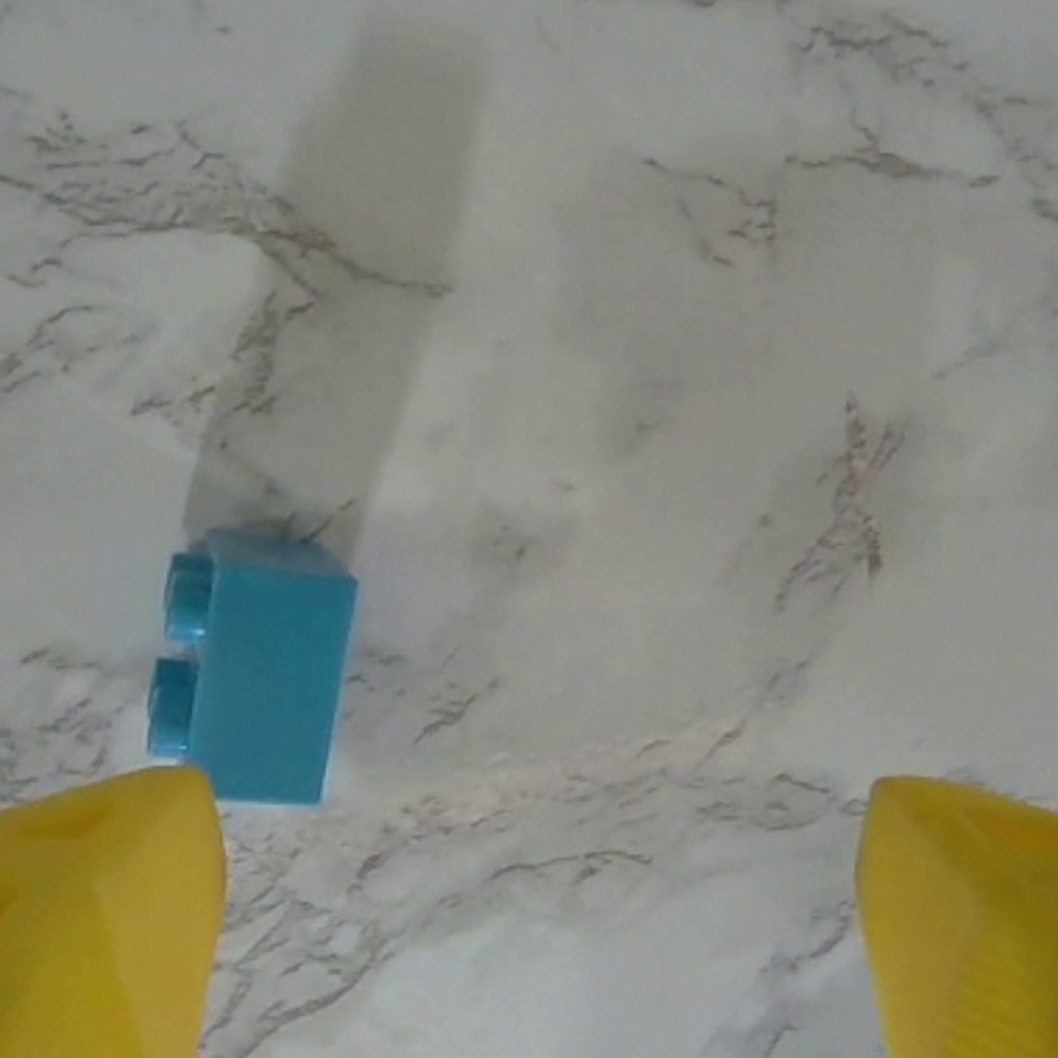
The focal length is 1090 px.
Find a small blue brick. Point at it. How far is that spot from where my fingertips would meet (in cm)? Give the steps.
Where the fingertips would meet: pixel (541, 830), depth ≈ 9.5 cm
Small blue brick: pixel (260, 608), depth ≈ 14.2 cm
Ahead = object depth - fingertip depth = 14.2 - 9.5 = 4.7 cm
Right of the fingertips ≈ -3.6 cm
Down from the fingertips ≈ -1.4 cm
Straight-line distance = √(ahead² + right² + down²) = √(4.7² + (-3.6)² + (-1.4)²) = 6.1 cm
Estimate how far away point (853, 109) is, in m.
0.20
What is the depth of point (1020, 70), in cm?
21.0
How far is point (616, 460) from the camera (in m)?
0.19
